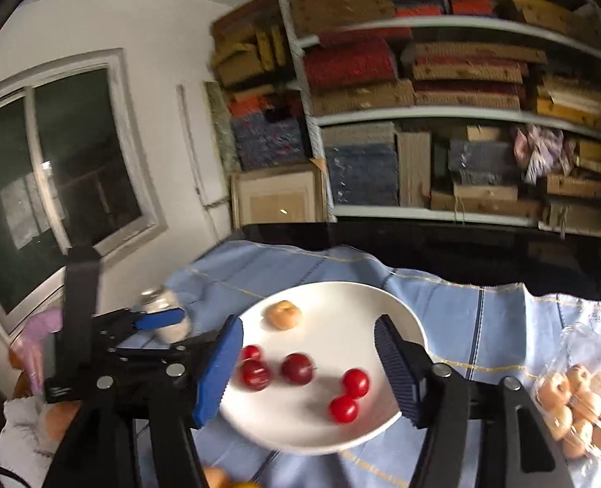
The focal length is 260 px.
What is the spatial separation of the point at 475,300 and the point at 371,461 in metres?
0.281

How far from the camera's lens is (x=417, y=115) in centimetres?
101.3

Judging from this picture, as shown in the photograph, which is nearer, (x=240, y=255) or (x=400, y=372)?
(x=400, y=372)

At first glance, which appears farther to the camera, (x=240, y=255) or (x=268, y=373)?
(x=240, y=255)

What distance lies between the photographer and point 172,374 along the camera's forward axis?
0.236 feet

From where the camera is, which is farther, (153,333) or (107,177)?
(107,177)

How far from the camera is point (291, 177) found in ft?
4.638

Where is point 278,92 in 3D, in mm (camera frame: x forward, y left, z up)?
(1551, 159, 1052)

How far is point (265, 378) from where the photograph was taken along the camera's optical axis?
0.845 ft

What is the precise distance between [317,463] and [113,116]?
1.653m

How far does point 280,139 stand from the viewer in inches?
59.40

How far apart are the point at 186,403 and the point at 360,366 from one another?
0.845ft

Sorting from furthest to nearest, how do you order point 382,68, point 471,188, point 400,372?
point 471,188
point 382,68
point 400,372

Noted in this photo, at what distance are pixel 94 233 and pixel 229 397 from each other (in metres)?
1.349

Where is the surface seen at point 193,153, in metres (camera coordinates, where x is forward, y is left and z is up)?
(1.432, 0.671, 0.571)

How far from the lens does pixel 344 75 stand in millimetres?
996

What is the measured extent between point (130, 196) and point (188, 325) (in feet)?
4.011

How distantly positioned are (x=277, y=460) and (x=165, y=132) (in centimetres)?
158.7

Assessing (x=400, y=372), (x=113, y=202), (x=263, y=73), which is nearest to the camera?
(x=400, y=372)

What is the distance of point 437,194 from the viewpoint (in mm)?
1154

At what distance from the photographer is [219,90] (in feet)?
4.848

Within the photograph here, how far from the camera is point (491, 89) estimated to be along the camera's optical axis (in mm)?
769

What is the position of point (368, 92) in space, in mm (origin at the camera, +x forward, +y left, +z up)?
(1053, -321, 737)
